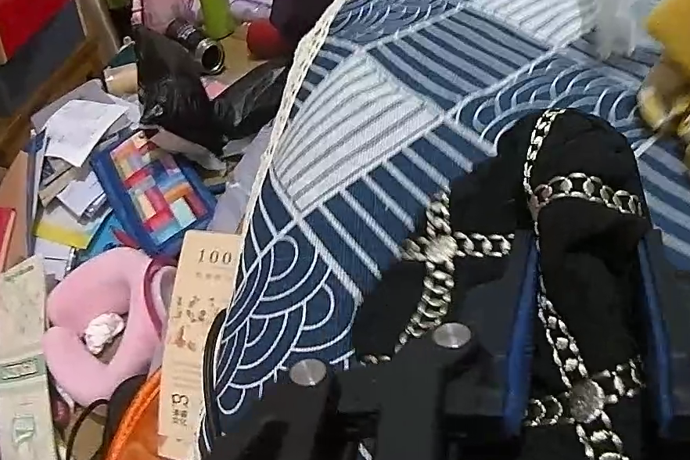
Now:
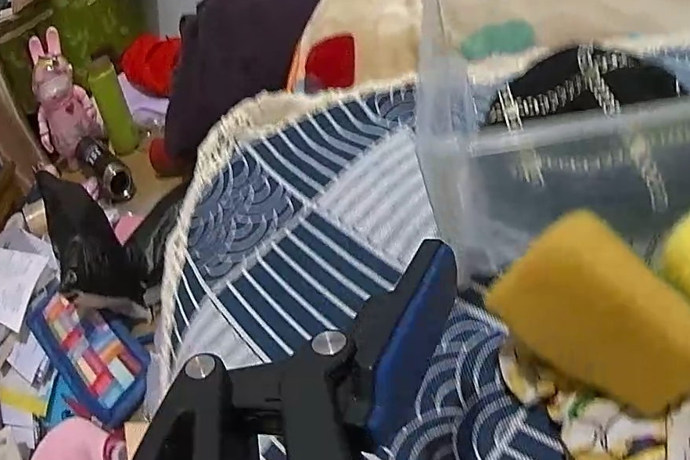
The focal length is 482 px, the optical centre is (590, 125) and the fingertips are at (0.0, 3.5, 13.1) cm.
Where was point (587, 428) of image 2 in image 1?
out of view
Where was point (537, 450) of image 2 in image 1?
[662, 169]
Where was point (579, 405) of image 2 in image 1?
out of view
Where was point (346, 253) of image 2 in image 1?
[498, 31]
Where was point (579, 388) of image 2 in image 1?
out of view
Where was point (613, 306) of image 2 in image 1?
out of view
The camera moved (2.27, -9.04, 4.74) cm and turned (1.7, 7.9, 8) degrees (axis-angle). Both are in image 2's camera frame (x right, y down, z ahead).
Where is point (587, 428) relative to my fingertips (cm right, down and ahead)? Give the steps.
Same point in image 1: out of view, so can't triangulate
Depth by eye ≈ 12.8 cm
Right of the camera ≈ -0.1 cm
Down from the camera ≈ 9.4 cm
Offset = (right, down, depth) - fingertips = (-0.1, 9.4, 12.8) - (0.0, 3.5, 13.1) = (-0.1, 5.9, -0.3) cm
Between the fingers? no
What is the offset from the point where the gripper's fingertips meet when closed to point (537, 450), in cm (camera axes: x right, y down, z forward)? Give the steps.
Same point in image 1: (662, 169)
Lens distortion: too large to triangulate
Depth by eye ≈ 13.5 cm
Right of the camera ≈ -1.8 cm
Down from the camera ≈ 10.9 cm
Offset = (right, down, depth) - fingertips = (-1.8, 10.9, 13.5) - (0.0, 3.5, 13.1) = (-1.8, 7.4, 0.4) cm
Between the fingers? no
